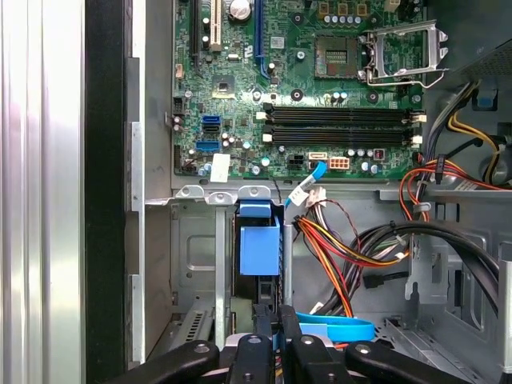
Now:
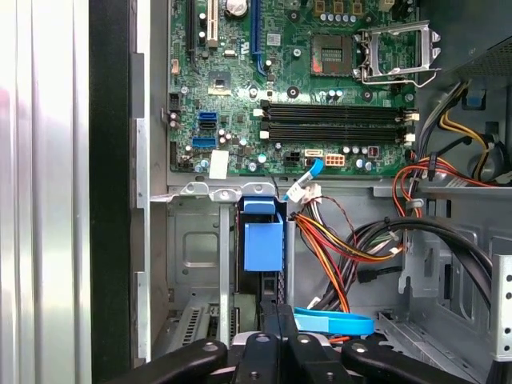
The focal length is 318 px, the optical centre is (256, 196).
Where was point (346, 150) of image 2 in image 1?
[350, 152]
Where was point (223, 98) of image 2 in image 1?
[227, 102]
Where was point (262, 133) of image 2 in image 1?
[264, 136]
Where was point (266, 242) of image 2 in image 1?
[261, 245]
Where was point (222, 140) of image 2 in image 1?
[226, 143]
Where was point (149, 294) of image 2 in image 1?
[143, 297]
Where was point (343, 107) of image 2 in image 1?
[348, 109]
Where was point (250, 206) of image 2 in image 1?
[246, 210]
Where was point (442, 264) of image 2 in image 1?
[452, 270]
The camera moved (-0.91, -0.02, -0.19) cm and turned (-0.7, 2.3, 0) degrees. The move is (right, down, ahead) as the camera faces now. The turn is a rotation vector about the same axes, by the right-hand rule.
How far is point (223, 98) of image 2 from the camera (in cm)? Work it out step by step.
Match in image 1: (227, 102)
Lens distortion: small
With the camera's turn undone = (227, 102) rotated by (0.7, -2.3, 0) degrees = (214, 97)
Shift in x = 214 - 223 = -9 px, too small to triangulate
Depth by eye ~ 30.4 cm
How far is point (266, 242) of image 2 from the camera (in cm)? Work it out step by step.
Match in image 1: (261, 245)
Lens distortion: small
With the camera's turn undone = (261, 245) rotated by (0.7, -2.3, 0) degrees = (248, 241)
Shift in x = 248 - 266 = -18 px
Pixels from centre = 248 - 256 = -8 px
Depth = (focal length * move right - pixels from centre * move ahead) / shift = (318 * (-0.91) - (-8) * (-0.19)) / (-18) = (-289.38 - 1.52) / (-18) = -290.9 / (-18) = 16.2 cm
